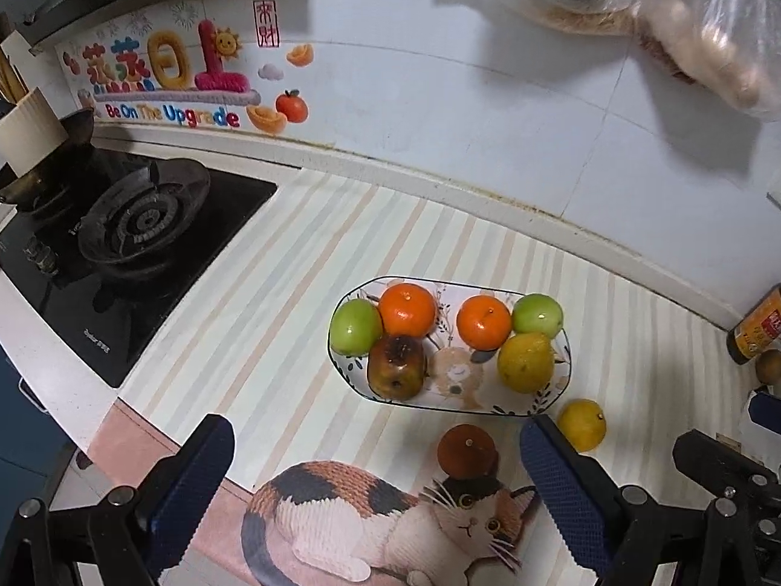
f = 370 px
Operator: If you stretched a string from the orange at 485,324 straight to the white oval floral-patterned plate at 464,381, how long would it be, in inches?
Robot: I get 2.6 in.
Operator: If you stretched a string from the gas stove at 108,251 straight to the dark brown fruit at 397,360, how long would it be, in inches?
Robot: I get 18.8 in.
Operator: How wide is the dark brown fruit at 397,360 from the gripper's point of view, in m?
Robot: About 0.054 m across.
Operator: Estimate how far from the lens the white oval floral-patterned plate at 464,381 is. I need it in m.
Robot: I'd say 0.391 m.
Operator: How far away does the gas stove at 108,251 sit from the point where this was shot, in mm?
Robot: The camera is 467 mm from the gas stove at 108,251.
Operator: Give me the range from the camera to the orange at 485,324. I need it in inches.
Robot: Depth: 15.0 in.
